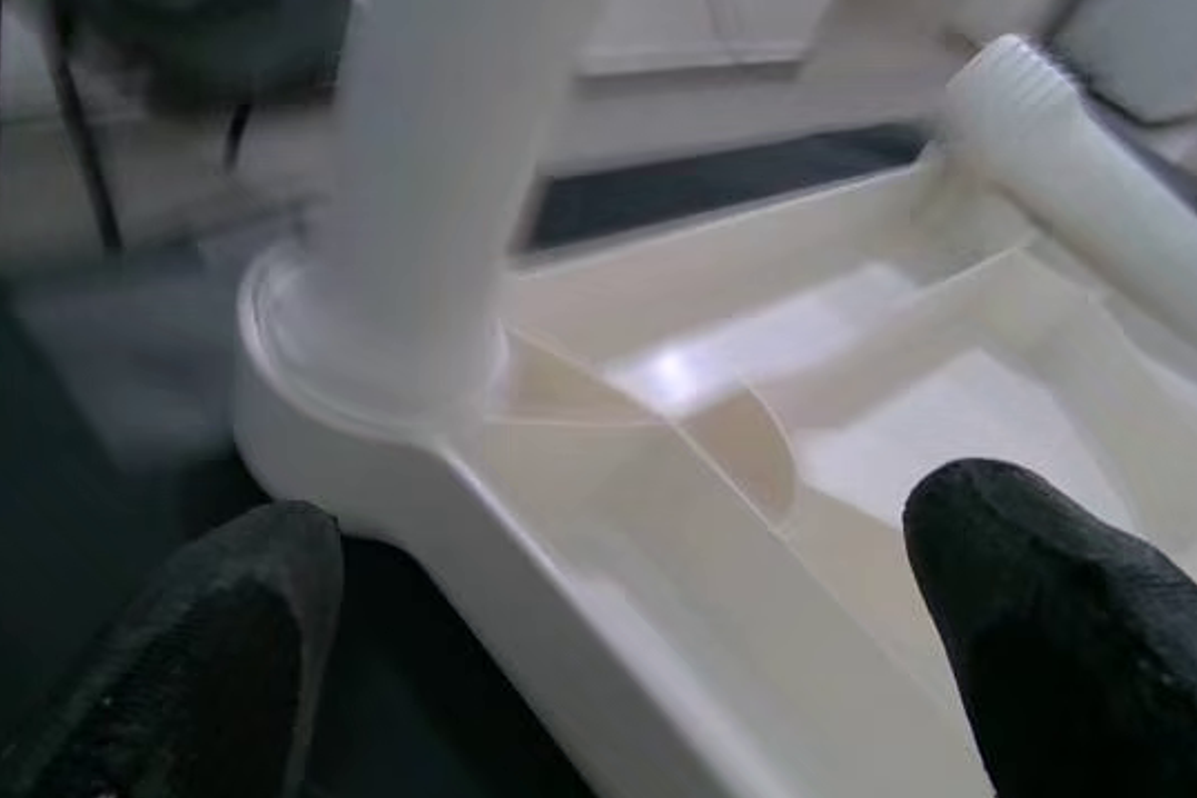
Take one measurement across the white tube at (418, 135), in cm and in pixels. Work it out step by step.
Actual size ≈ 3.9 cm
Edge pixels: (339, 113), (533, 169)
Size in the image = √((533 − 339)² + (169 − 113)²) = 202 px
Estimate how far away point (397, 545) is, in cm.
21.4
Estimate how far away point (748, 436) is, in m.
0.234
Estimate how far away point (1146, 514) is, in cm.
33.0
